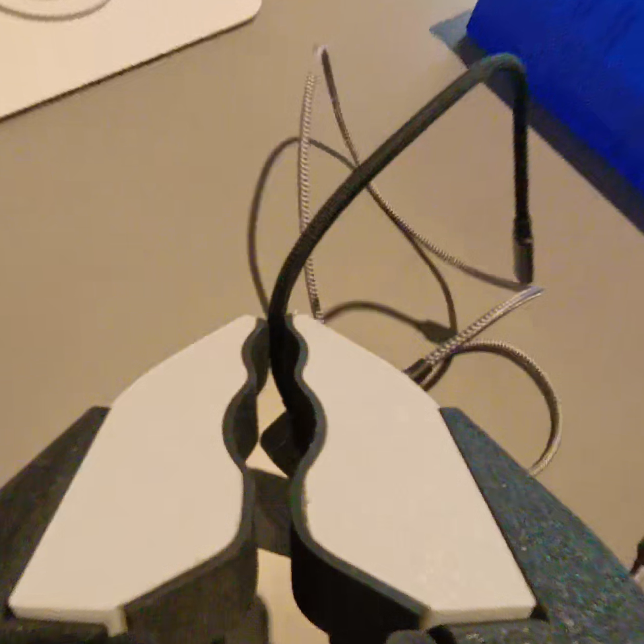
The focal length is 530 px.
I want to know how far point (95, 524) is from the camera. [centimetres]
around 6.9 centimetres
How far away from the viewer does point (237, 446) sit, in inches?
around 3.8 inches
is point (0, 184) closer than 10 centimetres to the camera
nope
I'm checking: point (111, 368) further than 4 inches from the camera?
yep
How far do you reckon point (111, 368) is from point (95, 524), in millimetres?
around 165 millimetres
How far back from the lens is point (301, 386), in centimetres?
around 10.1 centimetres
